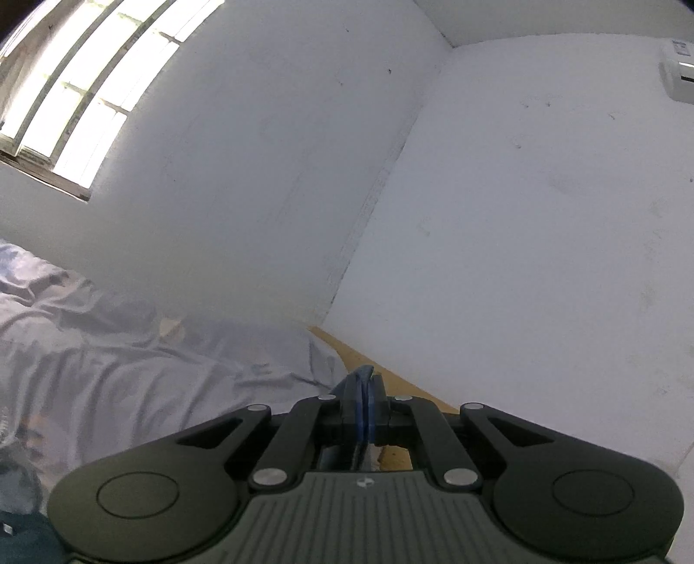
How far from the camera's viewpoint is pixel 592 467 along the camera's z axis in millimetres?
52

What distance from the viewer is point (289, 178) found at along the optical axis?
1.199 metres

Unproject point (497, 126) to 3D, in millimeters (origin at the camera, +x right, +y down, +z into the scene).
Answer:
(566, -753, 1154)

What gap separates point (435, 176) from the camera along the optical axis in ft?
4.271

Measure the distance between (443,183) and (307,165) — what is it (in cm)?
56.6

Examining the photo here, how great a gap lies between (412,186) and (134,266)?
1.174 m

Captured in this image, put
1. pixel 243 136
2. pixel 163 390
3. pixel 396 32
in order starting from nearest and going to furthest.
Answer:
pixel 163 390 < pixel 243 136 < pixel 396 32

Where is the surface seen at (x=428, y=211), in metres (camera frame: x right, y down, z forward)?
(0.256, -0.367, 1.265)

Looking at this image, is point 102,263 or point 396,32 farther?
point 396,32

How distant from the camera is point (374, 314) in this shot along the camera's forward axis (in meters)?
1.283

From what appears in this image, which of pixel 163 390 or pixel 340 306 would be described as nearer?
pixel 163 390

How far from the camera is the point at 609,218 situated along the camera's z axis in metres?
0.764

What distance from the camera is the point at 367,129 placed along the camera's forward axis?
1362mm

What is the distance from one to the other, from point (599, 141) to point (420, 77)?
1.082 meters

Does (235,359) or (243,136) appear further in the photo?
(243,136)

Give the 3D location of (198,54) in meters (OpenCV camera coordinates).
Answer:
(-0.617, -0.916, 0.805)

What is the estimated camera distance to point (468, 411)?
9.0cm

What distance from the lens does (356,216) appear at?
1.444 m

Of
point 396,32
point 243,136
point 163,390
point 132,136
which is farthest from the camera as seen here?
point 396,32

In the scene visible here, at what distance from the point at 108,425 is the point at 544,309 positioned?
45.34 inches

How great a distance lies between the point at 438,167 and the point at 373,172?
1.041ft

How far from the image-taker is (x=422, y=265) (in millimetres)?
1200

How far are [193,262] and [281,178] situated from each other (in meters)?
0.466
